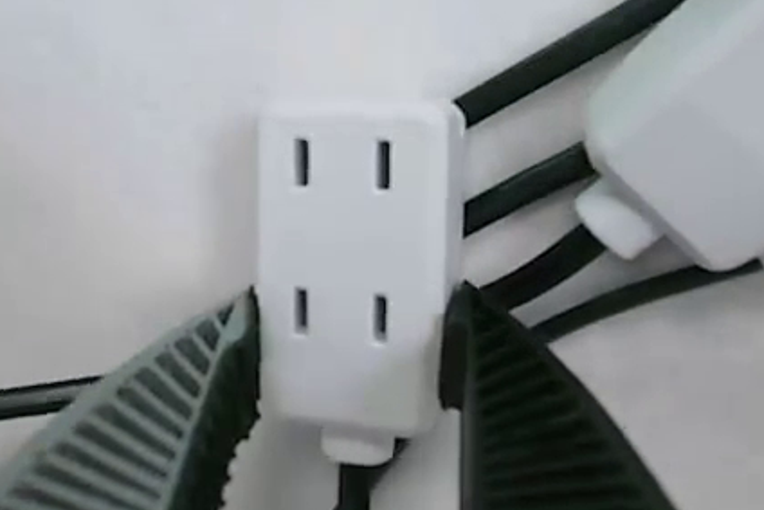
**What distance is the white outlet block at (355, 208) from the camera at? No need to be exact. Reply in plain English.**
In this image, the depth of the white outlet block at (355, 208) is roughly 12 cm.

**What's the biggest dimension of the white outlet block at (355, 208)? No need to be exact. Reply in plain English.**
The overall length of the white outlet block at (355, 208) works out to 6 cm.

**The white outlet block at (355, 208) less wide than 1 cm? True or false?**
false

